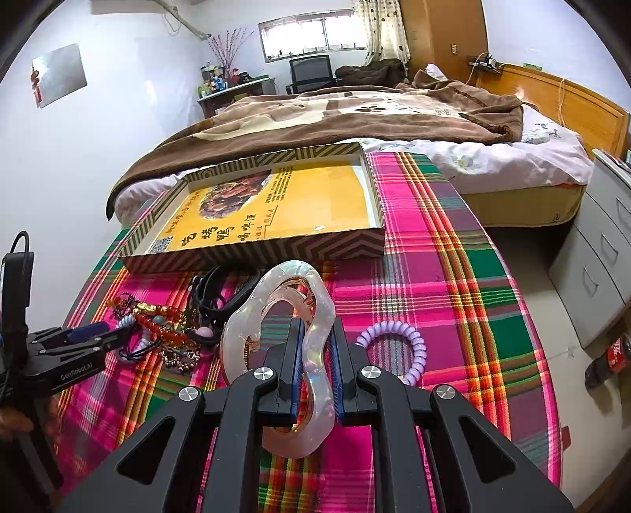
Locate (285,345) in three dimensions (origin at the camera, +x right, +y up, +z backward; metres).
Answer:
(-0.013, -0.037, -0.097)

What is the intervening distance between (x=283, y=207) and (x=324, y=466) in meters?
0.272

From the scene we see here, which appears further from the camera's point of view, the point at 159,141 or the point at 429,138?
the point at 159,141

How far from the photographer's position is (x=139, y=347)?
0.171m

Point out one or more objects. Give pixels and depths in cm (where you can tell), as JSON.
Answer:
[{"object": "bed", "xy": [493, 157], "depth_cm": 50.0}, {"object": "purple spiral hair tie", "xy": [410, 347]}]

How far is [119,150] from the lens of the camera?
1.121 m

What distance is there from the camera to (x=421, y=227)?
0.788 ft

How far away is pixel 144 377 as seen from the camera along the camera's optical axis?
156 millimetres

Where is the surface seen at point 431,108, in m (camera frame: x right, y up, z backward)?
(0.568, 0.728, -0.935)

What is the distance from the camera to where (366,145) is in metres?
0.551

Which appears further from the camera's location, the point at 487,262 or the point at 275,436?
the point at 487,262

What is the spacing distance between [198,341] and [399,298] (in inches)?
6.34

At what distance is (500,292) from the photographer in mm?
164

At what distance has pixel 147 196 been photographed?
0.624m

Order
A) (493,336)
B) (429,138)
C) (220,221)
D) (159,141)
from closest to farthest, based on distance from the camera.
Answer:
(493,336) < (220,221) < (429,138) < (159,141)

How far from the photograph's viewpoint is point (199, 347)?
16.8 cm

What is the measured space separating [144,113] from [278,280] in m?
2.064

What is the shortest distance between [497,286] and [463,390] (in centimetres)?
10.1
